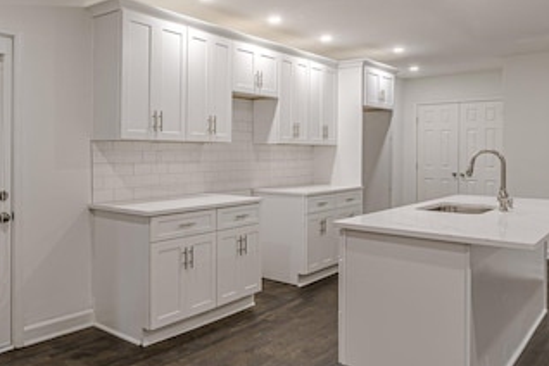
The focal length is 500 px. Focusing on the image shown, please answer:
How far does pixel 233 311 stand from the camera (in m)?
4.26

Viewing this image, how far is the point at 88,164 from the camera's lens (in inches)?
144

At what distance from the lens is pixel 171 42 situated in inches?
152

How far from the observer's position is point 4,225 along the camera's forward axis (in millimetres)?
3112

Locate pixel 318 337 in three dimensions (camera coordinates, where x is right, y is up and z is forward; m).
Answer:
(0.28, -1.11, 3.84)

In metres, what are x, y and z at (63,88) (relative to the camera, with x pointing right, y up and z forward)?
(-1.55, 0.69, 3.42)

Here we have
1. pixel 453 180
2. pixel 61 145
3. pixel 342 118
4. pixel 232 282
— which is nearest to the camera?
pixel 61 145

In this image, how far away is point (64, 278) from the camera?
351 centimetres

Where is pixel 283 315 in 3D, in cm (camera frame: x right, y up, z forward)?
(4, -108, 430)

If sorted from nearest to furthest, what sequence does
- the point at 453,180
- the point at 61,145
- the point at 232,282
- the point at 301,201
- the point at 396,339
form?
the point at 396,339 → the point at 61,145 → the point at 232,282 → the point at 301,201 → the point at 453,180

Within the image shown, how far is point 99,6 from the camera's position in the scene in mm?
3508

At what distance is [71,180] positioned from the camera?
3520 mm

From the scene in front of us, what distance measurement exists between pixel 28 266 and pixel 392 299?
91.4 inches

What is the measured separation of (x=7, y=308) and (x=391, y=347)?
7.85 feet

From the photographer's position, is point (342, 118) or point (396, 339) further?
point (342, 118)

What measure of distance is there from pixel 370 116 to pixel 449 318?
5.94m

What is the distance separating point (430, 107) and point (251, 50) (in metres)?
4.60

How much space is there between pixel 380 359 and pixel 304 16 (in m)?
3.13

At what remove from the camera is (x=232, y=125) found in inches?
197

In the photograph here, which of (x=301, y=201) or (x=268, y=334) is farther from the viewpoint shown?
(x=301, y=201)

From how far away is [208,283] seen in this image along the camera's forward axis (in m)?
3.88

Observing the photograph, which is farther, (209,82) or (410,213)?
(209,82)

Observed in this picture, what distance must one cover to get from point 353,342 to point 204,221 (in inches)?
55.6
